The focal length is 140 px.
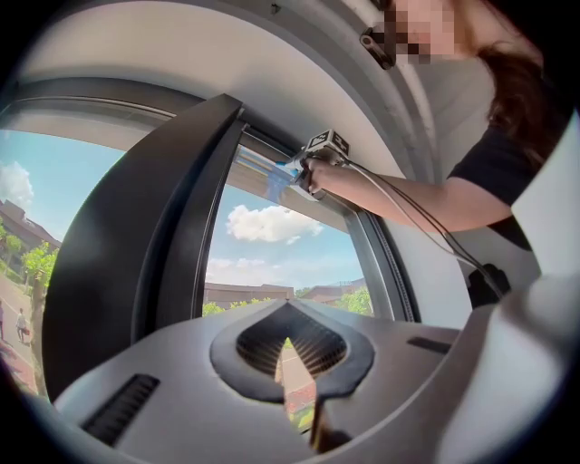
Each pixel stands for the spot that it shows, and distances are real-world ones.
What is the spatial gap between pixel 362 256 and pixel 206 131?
86.0 cm

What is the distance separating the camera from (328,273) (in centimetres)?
56.4

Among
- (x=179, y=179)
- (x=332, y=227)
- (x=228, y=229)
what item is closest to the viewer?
(x=179, y=179)

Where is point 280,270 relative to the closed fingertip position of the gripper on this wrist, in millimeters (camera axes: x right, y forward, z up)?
(-20, 338, -78)

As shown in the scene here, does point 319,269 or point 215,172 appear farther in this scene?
point 319,269

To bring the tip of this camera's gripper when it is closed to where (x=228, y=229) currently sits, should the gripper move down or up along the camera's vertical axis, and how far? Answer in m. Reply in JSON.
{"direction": "up", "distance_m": 0.058}

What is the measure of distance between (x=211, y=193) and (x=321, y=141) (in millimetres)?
254

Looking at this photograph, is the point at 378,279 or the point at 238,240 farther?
the point at 378,279

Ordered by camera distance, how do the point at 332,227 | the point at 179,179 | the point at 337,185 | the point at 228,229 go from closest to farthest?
the point at 179,179, the point at 337,185, the point at 228,229, the point at 332,227

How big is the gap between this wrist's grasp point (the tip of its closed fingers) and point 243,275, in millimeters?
299

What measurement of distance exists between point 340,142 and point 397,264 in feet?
2.164

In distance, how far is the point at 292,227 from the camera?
1.750ft

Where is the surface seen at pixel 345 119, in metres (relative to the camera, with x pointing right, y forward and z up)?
(0.245, 0.426, 0.447)

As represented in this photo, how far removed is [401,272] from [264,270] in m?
0.669

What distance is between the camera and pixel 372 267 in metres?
0.669

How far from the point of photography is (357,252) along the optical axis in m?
0.750

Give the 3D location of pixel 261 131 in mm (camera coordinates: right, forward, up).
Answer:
(-70, 364, 307)

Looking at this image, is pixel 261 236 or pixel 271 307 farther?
pixel 261 236

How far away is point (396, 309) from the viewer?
0.500 meters

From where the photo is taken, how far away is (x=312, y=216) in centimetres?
62.1

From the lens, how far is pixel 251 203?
46.4 cm

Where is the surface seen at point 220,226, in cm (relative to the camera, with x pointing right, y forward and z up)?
(-18.5, 37.8, 1.5)

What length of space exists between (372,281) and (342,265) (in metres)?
0.225

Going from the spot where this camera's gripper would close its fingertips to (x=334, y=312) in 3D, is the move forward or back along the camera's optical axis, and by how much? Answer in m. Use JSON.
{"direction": "back", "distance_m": 0.032}

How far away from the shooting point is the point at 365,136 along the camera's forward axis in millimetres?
483

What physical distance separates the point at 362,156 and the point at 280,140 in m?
0.441

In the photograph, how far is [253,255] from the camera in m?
0.410
